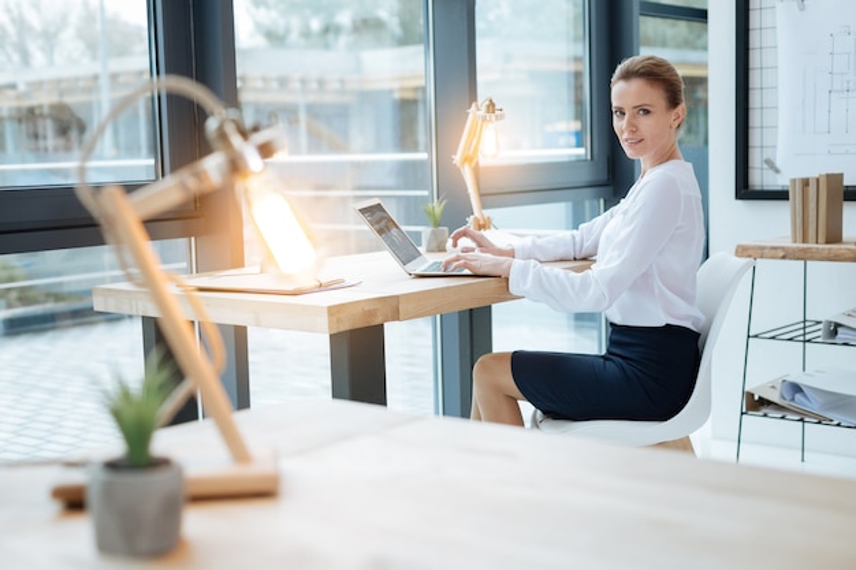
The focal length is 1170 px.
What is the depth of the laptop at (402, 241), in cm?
314.8
